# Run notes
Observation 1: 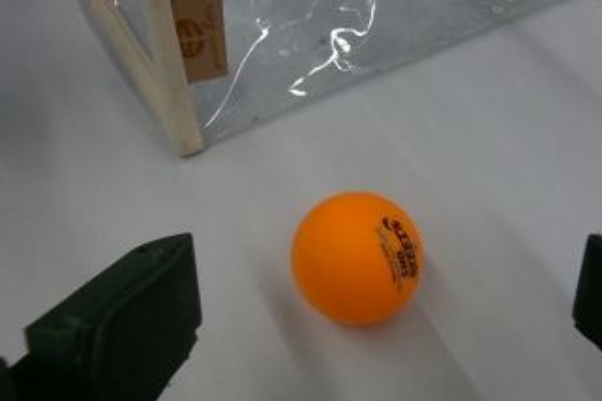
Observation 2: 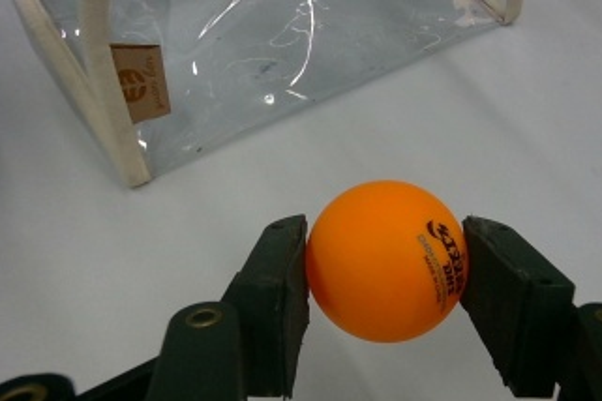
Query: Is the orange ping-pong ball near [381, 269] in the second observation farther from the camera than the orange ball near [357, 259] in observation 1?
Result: No
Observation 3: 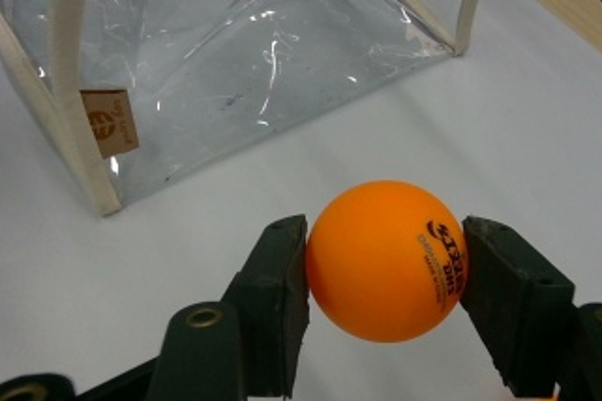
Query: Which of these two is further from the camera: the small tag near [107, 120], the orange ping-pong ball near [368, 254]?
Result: The small tag
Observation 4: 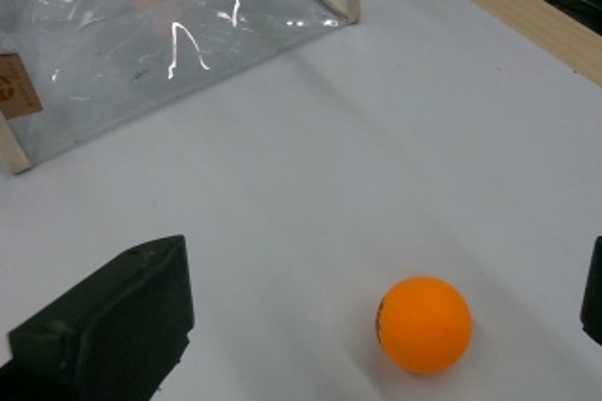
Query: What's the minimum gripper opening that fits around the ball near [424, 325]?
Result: 3.8 cm
